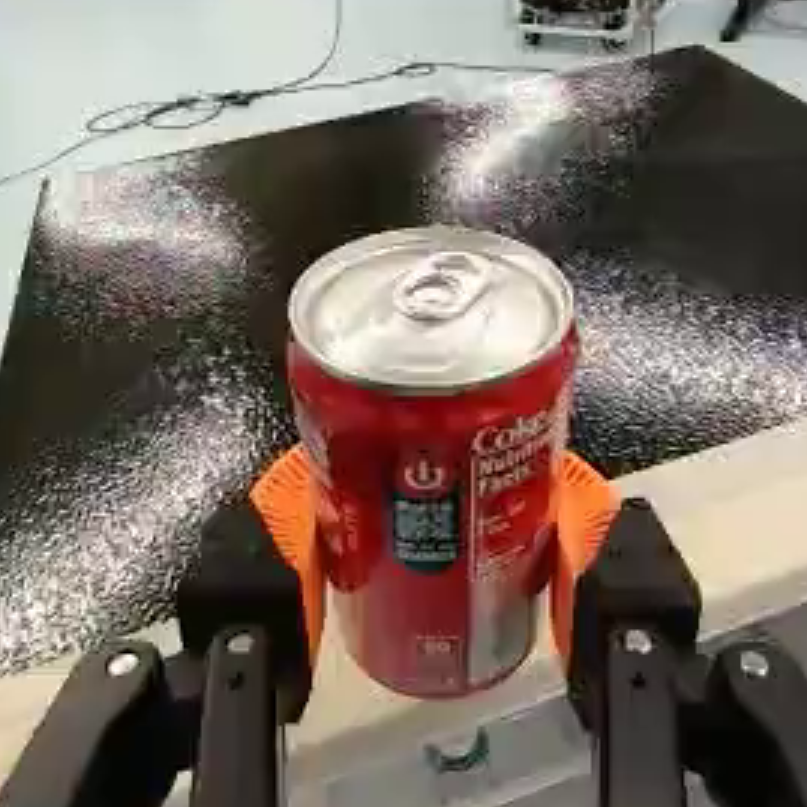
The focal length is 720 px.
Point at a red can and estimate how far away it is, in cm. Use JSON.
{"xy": [433, 334], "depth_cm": 13.5}
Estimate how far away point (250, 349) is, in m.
0.313
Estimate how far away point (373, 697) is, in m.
0.198
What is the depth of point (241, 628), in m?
0.125
